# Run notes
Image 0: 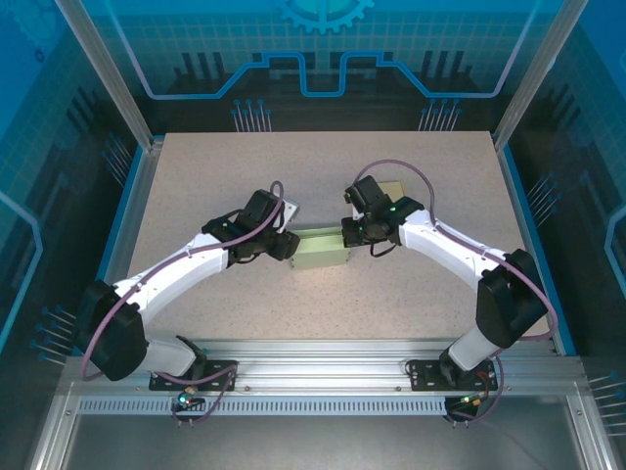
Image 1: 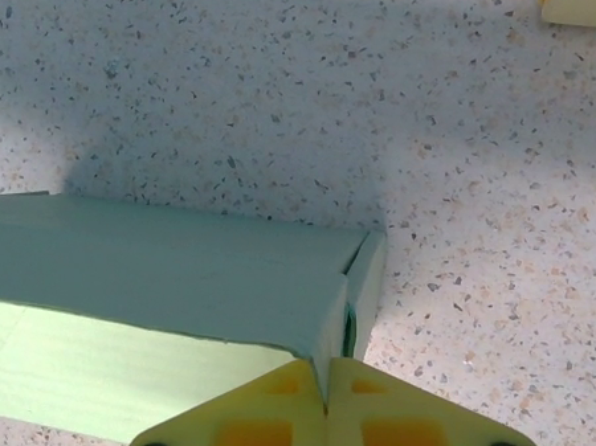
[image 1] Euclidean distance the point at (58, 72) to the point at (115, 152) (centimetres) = 5
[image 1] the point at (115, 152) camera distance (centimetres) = 24
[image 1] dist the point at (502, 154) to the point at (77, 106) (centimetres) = 19
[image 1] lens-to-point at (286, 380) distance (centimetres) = 8
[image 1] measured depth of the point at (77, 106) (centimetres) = 24
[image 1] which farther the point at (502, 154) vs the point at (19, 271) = point at (502, 154)
